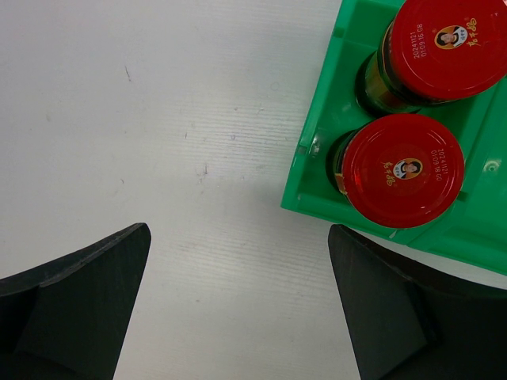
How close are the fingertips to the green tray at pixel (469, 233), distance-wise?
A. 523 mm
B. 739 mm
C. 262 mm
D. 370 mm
C

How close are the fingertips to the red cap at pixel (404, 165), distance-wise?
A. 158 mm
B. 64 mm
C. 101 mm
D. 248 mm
C

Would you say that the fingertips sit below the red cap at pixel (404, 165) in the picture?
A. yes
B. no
A

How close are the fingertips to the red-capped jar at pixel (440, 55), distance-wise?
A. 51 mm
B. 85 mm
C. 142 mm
C

